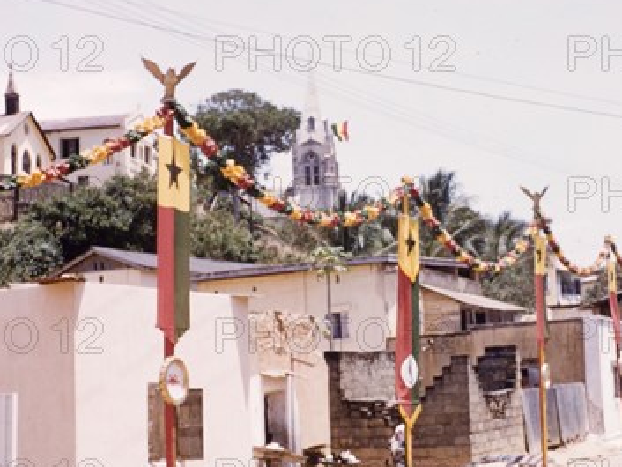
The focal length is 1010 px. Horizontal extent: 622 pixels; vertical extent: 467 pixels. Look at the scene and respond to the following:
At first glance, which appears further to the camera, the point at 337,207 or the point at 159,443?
the point at 337,207

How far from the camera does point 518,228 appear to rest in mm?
56185

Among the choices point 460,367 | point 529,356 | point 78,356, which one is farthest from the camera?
point 529,356

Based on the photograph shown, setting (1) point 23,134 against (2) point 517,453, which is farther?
(1) point 23,134

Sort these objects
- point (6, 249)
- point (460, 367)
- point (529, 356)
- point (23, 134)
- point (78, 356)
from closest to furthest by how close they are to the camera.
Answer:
point (78, 356)
point (460, 367)
point (529, 356)
point (6, 249)
point (23, 134)

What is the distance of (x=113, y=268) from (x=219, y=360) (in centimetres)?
2461

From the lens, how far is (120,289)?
16314 millimetres

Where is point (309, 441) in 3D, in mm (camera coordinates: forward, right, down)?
(28454, -45, 5868)

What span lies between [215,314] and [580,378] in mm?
21300

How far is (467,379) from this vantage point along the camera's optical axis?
26.8m

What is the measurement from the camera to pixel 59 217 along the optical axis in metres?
53.8

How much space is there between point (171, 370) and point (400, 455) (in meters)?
12.1

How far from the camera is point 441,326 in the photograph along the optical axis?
4272 centimetres

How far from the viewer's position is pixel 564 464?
26.5 metres

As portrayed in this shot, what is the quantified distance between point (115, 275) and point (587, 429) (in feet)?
63.8

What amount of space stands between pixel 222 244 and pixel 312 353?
2951 cm

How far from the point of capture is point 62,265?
5129cm

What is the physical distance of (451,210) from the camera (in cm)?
5357

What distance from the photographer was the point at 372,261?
128 ft

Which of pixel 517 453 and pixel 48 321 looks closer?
pixel 48 321

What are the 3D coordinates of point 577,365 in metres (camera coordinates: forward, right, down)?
(35.94, 9.65, 4.80)

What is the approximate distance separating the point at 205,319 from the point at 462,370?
1088 cm

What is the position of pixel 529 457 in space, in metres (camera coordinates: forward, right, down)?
(25.99, 5.72, 5.87)
